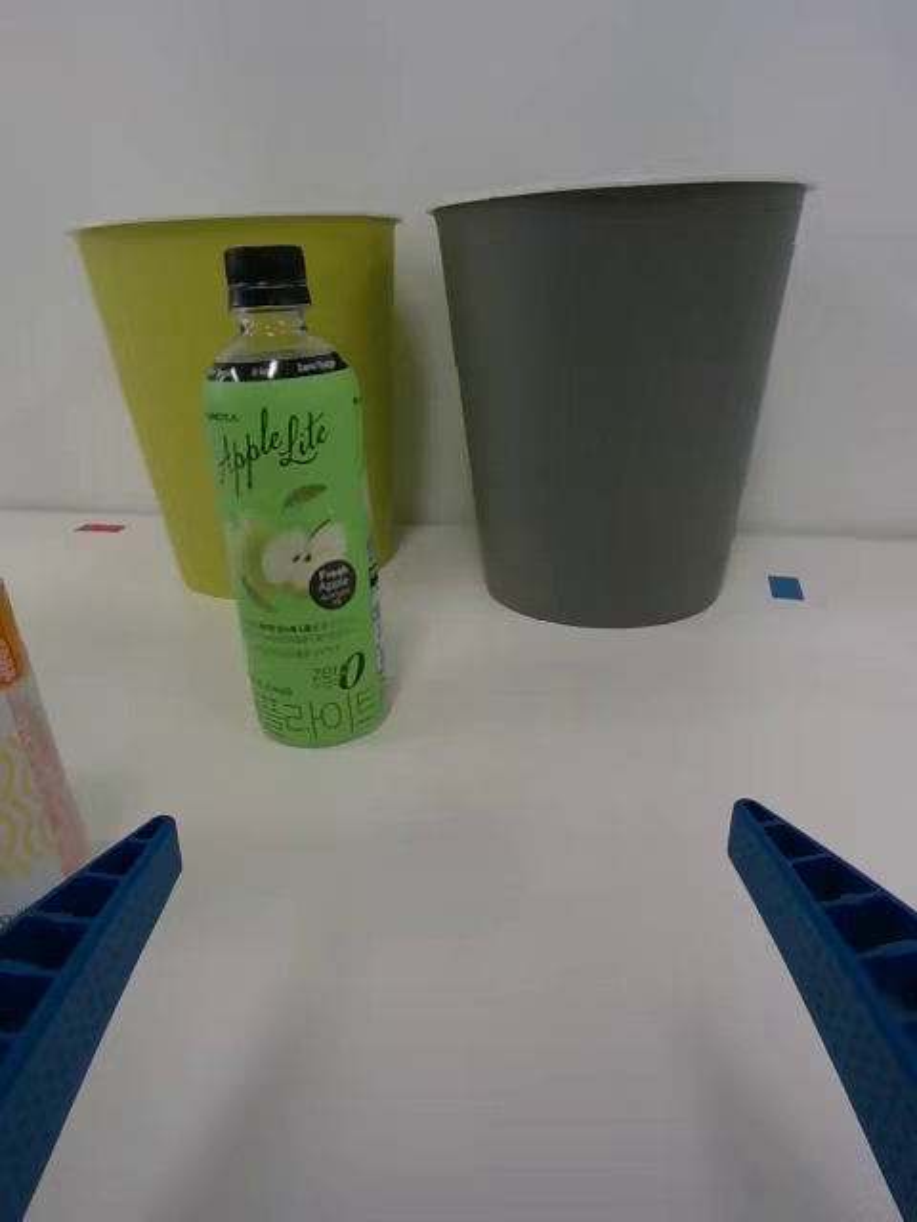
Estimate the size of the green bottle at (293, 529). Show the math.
Real size: about 20.5 cm
Edges: (266, 246), (315, 744)
Size in pixels = sqrt((315 - 266)^2 + (744 - 246)^2) = 500 px
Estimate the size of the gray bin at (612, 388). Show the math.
Real size: about 22.8 cm
Edges: (619, 188), (647, 623)
Size in pixels = sqrt((647 - 619)^2 + (623 - 188)^2) = 436 px
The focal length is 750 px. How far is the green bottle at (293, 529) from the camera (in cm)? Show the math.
Depth = focal length * real size / size in pixels = 750 * 20.5 / 500 = 30.8 cm
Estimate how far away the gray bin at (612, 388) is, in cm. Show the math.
Depth = focal length * real size / size in pixels = 750 * 22.8 / 436 = 39.2 cm
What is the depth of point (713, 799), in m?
0.300
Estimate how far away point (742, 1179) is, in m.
0.175
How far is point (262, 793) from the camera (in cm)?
31.5
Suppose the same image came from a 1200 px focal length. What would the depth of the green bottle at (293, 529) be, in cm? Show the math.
Depth = focal length * real size / size in pixels = 1200 * 20.5 / 500 = 49.2 cm
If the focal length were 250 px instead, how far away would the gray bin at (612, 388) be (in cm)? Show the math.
Depth = focal length * real size / size in pixels = 250 * 22.8 / 436 = 13.1 cm
